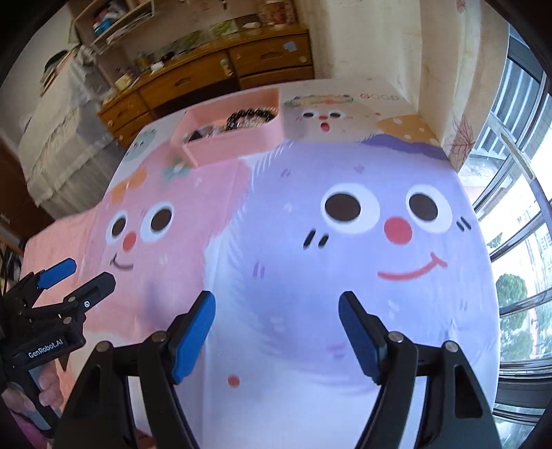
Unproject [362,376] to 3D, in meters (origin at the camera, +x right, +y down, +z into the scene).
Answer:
(0.076, 0.123, 0.148)

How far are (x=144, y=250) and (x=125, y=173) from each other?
249 millimetres

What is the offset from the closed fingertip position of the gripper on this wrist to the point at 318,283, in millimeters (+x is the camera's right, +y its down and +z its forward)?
(38, 6, 65)

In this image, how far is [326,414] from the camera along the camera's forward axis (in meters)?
0.138

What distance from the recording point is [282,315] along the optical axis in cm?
18.8

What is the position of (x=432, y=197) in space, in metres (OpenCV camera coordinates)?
(0.191, -0.050, 0.204)

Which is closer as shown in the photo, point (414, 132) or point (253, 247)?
point (253, 247)

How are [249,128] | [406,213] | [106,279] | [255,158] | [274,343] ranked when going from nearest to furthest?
[106,279], [274,343], [406,213], [249,128], [255,158]

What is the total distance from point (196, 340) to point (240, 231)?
161mm

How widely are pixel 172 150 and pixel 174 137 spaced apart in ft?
0.256

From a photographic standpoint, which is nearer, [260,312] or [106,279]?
[106,279]

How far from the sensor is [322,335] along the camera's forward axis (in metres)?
0.172

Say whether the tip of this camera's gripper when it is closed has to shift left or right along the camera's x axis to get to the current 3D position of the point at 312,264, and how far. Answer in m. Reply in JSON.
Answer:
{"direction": "right", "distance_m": 0.034}

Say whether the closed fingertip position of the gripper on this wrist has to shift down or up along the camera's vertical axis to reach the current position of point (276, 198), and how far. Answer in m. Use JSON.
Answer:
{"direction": "up", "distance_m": 0.083}

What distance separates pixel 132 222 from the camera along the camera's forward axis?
290 millimetres

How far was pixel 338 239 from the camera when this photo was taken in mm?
209

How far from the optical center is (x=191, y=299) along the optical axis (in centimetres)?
21.2

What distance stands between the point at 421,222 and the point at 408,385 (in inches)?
7.96

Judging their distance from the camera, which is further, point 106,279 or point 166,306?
point 166,306

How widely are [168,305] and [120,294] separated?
101mm

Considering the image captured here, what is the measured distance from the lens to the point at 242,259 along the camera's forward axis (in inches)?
8.67

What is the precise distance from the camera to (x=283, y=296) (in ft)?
0.641

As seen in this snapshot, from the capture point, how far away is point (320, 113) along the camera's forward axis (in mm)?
307

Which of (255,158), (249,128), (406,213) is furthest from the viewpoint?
(255,158)

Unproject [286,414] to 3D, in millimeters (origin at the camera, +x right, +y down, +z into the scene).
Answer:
(9, 163, 144)

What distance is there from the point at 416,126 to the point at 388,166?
0.132m

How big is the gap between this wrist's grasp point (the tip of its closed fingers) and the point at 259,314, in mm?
75
